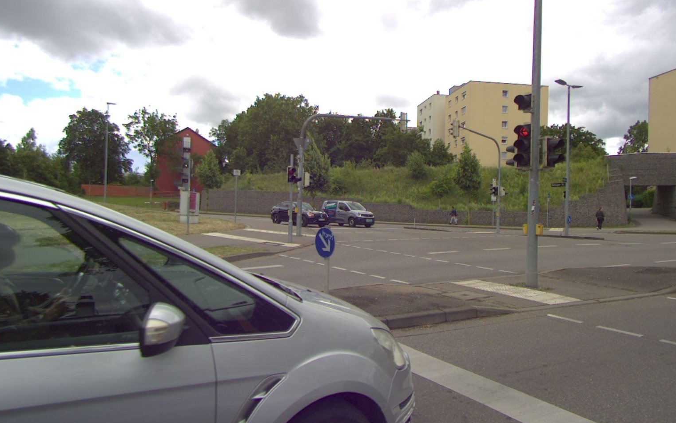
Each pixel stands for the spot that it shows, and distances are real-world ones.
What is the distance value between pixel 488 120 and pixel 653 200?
34.9m

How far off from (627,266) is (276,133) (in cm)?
6130

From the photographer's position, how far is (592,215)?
1318 inches

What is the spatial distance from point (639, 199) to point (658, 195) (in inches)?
552

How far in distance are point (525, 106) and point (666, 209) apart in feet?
147

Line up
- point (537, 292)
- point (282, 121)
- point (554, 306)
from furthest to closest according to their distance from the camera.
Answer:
point (282, 121) → point (537, 292) → point (554, 306)

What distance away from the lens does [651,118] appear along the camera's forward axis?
68.0 meters

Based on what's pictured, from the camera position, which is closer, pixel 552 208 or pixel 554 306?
pixel 554 306

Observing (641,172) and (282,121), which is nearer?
(641,172)

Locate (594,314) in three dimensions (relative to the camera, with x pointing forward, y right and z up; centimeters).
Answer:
(666, 373, -145)

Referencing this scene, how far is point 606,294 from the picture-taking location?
821 centimetres

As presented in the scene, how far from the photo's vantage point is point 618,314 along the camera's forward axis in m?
6.68

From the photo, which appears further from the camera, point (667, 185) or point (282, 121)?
point (282, 121)

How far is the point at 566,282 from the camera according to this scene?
9.36 m

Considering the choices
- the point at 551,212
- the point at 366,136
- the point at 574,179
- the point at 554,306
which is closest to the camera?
the point at 554,306

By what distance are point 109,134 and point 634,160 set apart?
77203 mm

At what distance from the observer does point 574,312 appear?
267 inches

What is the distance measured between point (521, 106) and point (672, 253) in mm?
10770

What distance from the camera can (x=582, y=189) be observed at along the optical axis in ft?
136

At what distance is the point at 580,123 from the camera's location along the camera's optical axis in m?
73.3

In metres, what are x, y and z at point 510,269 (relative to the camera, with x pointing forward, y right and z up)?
(11.08, 4.24, -1.36)

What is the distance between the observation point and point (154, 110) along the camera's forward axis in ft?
248

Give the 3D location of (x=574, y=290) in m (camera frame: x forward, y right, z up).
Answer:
(8.39, 4.36, -1.41)
